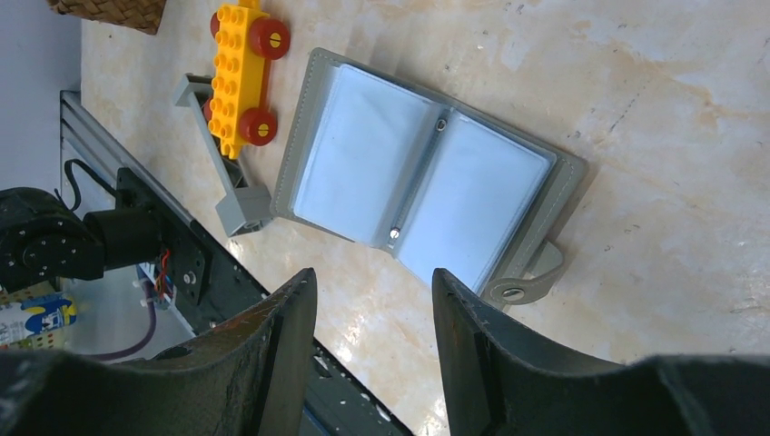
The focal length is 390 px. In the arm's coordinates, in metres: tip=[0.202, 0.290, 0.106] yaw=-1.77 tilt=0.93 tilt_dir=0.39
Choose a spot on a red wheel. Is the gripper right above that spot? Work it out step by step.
Red wheel: at (268, 32)
Spot straight below the gripper: (464, 242)
Offset right in the picture ≈ -0.146 m
Offset up in the picture ≈ 0.131 m
Picture right, in the arm's axes = (cos(yaw), sin(yaw)) = (cos(-1.77), sin(-1.77)) = (-0.198, -0.980)
Picture up, in the arm's axes = (-sin(yaw), cos(yaw)) = (0.980, -0.198)
Move = offset right × picture right + offset up × picture up = -0.146 × (-0.198, -0.980) + 0.131 × (0.980, -0.198) = (0.157, 0.117) m
Goal = tip + move = (0.202, 0.290) + (0.157, 0.117) = (0.359, 0.407) m
Distance to move = √(0.157² + 0.117²) = 0.196 m
Lined up (within 0.02 m)? 0.196 ≥ 0.02, so no
